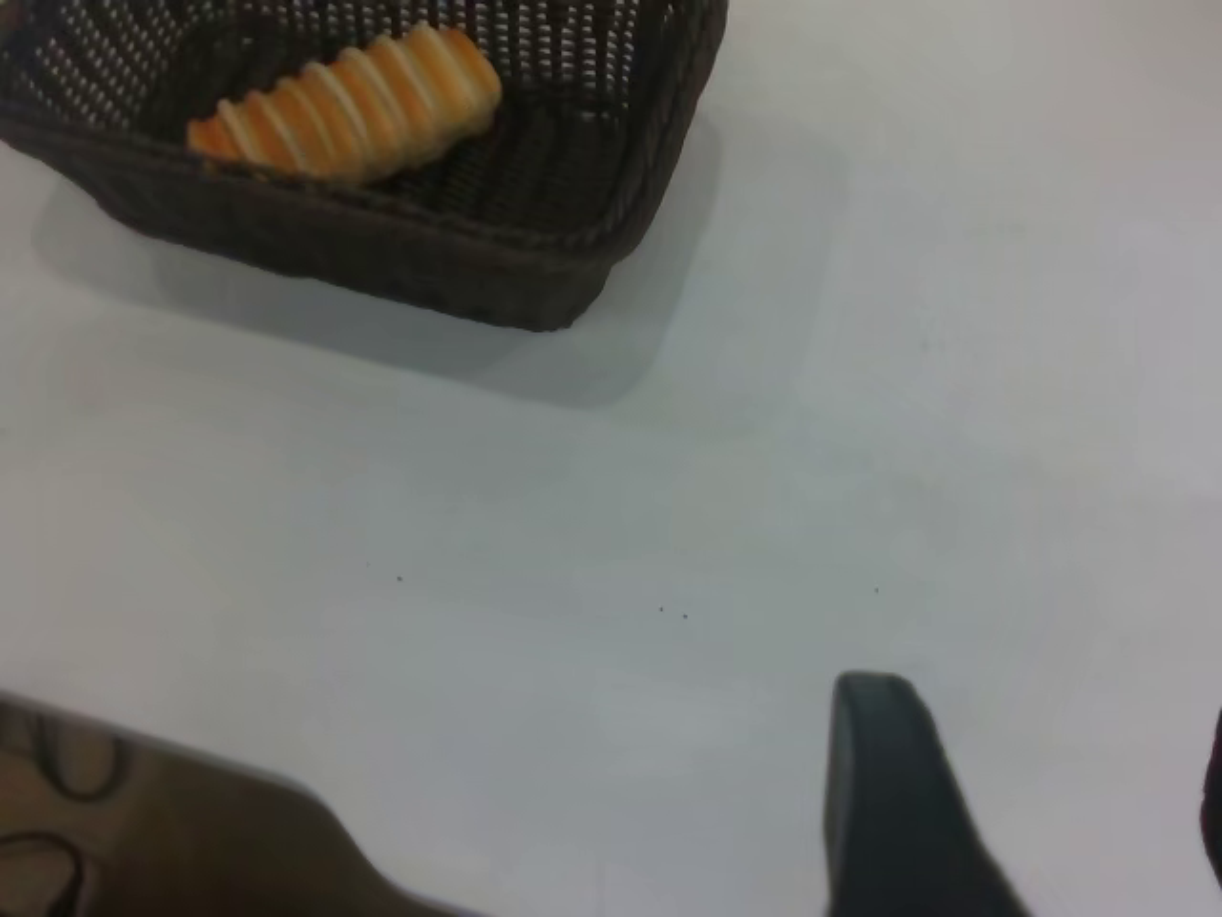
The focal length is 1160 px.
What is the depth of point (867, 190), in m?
0.582
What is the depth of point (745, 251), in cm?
56.2
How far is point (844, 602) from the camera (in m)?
0.466
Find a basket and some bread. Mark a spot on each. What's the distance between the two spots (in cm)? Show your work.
Basket: pixel (506, 234), depth ≈ 43.4 cm
Bread: pixel (379, 113), depth ≈ 54.5 cm
Offset across the image ≈ 10.4 cm
Depth offset = 54.5 − 43.4 = 11.1 cm
Distance = √(offset across the image² + depth offset²) = √(10.4² + 11.1²) = 15.2 cm
